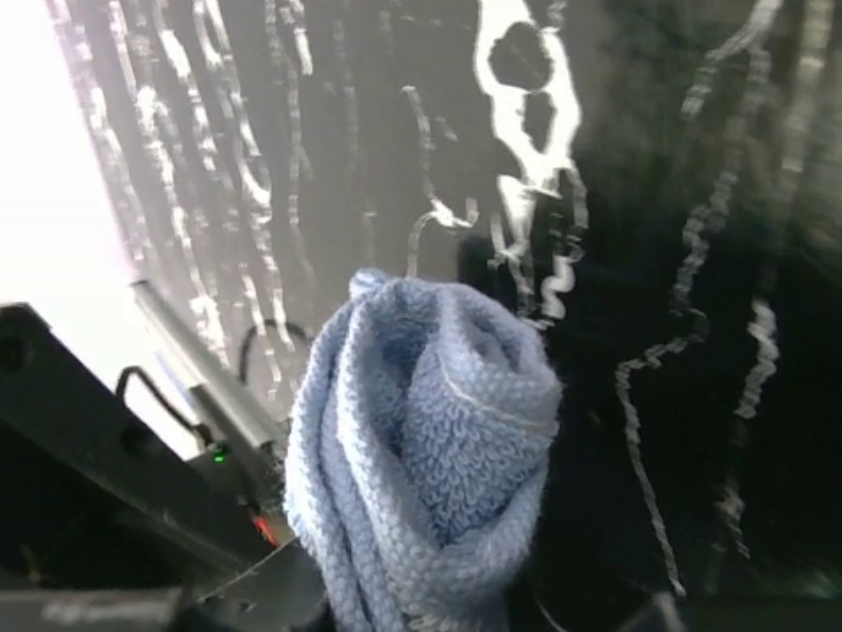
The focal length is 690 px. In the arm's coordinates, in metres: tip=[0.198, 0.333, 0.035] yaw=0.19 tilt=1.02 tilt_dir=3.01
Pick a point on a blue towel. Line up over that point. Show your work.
Blue towel: pixel (426, 406)
Spot straight below the gripper: (524, 437)
Gap right in the picture: about 0.030 m, after correcting for the viewing angle (in raw pixels, the point is left of the landing spot)
Gap up in the picture: about 0.044 m
Picture right, in the arm's axes = (cos(yaw), sin(yaw)) = (cos(0.19), sin(0.19)) = (0.982, 0.189)
Picture up, in the arm's axes = (-sin(yaw), cos(yaw)) = (-0.189, 0.982)
Move = gap right * picture right + gap up * picture up = 0.030 * (0.982, 0.189) + 0.044 * (-0.189, 0.982) = (0.021, 0.049) m
Target = tip + move = (0.198, 0.333) + (0.021, 0.049) = (0.219, 0.382) m
Distance to move = sqrt(0.021^2 + 0.049^2) = 0.053 m
Lined up to begin with (within 0.02 m)? 0.053 >= 0.02, so no
